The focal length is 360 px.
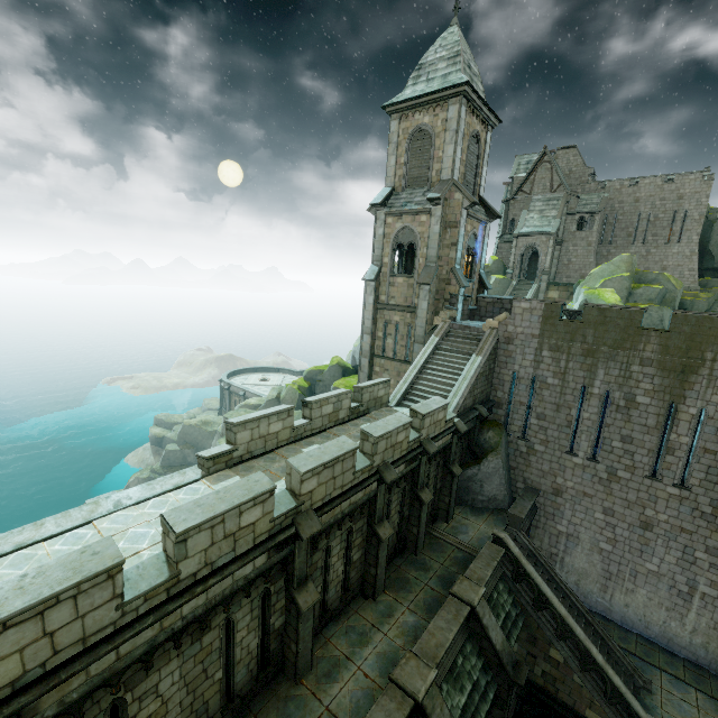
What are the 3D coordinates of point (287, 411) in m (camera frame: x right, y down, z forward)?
(-2.51, 1.84, 12.65)

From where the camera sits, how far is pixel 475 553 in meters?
14.7

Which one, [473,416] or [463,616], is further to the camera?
[473,416]

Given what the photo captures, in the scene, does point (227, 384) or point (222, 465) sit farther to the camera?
point (227, 384)

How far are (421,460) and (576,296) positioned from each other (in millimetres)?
33000

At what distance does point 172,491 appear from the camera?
9.72 metres

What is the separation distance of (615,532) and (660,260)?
128ft

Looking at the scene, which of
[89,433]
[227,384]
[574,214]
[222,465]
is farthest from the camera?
[89,433]

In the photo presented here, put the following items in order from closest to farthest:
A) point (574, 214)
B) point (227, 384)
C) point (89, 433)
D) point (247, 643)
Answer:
point (247, 643) → point (574, 214) → point (227, 384) → point (89, 433)

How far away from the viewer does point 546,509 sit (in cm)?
1856

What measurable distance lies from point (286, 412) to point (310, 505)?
161 inches

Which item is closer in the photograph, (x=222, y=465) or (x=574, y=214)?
(x=222, y=465)

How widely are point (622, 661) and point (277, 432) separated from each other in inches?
651

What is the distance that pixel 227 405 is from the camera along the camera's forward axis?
170 feet

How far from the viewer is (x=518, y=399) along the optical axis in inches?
754

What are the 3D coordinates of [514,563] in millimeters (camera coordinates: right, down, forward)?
(6076, 8007, 14039)

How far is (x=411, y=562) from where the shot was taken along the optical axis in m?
14.1

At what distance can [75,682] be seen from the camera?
5.54 metres

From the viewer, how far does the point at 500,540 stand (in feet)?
47.0

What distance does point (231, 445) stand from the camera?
11289 mm

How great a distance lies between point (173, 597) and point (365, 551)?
7.13 metres

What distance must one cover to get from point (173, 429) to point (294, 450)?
47094 millimetres

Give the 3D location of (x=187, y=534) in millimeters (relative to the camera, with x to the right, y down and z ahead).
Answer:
(-3142, 3225, 6594)
